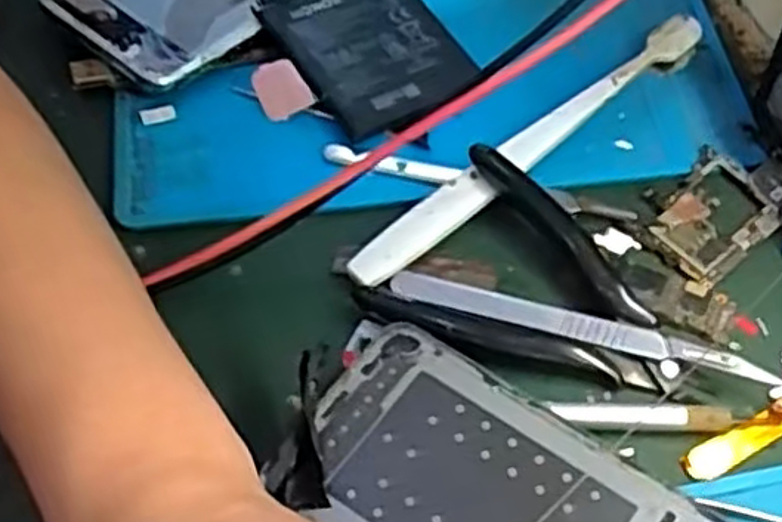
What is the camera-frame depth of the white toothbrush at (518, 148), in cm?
35.2
